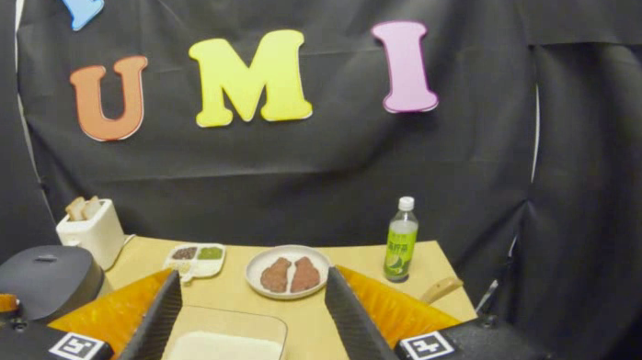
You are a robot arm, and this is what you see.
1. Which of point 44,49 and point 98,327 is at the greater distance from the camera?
point 44,49
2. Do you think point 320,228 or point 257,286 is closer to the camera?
point 257,286
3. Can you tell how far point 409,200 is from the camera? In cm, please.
61 cm
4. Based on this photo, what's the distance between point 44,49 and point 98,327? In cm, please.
122 cm
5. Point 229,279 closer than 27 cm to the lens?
no
